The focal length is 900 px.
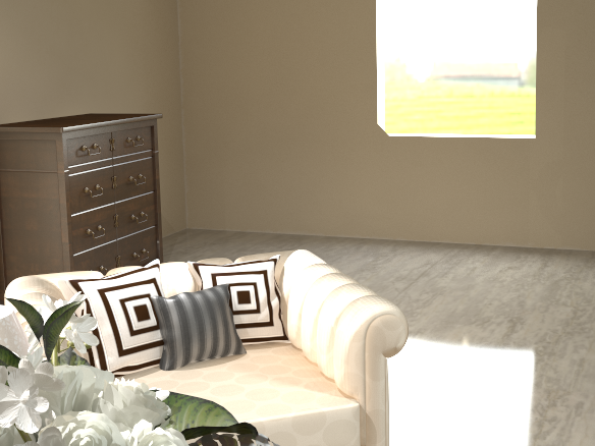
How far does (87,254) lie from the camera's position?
4.01 m

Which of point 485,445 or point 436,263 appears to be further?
point 436,263

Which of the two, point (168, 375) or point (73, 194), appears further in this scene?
point (73, 194)

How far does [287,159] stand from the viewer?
214 inches

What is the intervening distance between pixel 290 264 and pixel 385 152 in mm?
2867

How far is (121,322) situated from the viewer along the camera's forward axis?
212cm

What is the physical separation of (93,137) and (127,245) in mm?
587

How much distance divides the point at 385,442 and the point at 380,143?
10.9ft

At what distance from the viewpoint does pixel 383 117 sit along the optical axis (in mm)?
5291

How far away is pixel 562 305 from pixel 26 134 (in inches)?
94.4

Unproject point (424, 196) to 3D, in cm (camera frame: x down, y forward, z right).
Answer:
(-16, 516, 73)

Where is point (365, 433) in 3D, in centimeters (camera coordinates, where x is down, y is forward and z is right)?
(46, 201, 15)

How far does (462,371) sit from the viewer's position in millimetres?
3124

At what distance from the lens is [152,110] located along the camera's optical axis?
530 centimetres

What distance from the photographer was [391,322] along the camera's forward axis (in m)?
1.98

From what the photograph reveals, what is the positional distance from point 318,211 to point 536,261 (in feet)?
4.49

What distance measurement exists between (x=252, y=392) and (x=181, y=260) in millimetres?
2925

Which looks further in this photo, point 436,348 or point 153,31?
point 153,31

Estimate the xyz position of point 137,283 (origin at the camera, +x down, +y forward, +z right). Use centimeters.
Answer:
(15, 219, -39)

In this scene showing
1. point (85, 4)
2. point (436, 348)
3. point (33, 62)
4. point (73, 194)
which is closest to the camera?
point (436, 348)

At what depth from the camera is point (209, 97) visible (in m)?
5.55

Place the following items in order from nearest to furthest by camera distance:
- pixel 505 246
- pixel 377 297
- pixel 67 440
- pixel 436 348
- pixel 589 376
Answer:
1. pixel 67 440
2. pixel 377 297
3. pixel 589 376
4. pixel 436 348
5. pixel 505 246

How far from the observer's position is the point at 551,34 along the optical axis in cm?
474
